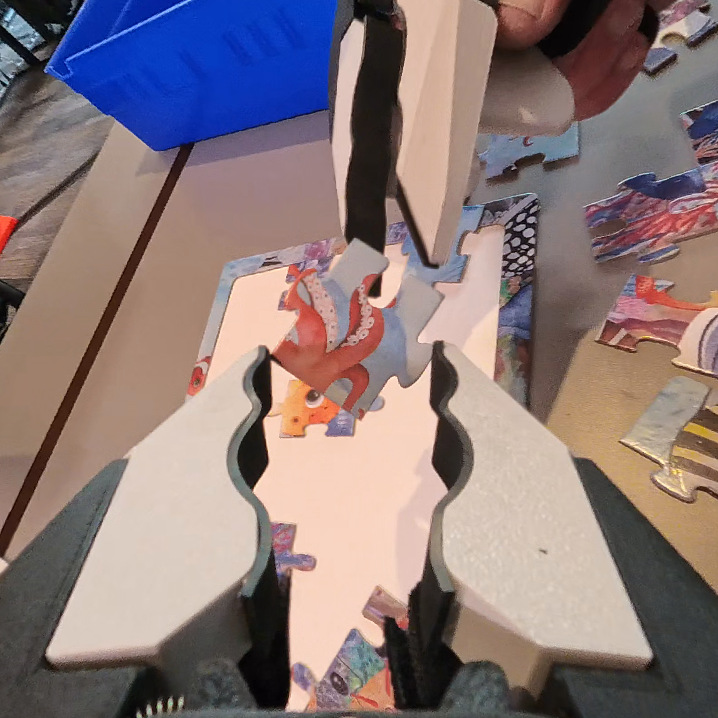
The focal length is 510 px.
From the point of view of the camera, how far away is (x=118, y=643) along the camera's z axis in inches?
2.33

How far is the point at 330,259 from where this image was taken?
0.318 m

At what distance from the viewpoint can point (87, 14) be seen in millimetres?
455

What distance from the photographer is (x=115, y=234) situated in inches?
18.91

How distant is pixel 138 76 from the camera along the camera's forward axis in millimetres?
409

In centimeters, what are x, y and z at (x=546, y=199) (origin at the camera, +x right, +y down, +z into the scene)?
(9.4, -7.9, 26.4)

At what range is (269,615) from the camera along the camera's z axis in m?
0.074

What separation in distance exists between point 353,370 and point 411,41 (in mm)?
92

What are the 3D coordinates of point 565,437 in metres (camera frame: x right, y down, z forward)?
(0.084, 0.033, 0.204)

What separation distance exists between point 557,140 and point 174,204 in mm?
315

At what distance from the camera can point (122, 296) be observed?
42.6 centimetres

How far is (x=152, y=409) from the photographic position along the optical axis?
340mm

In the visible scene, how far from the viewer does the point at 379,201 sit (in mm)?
184

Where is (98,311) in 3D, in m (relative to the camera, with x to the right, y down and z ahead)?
(-0.224, -0.038, 0.434)
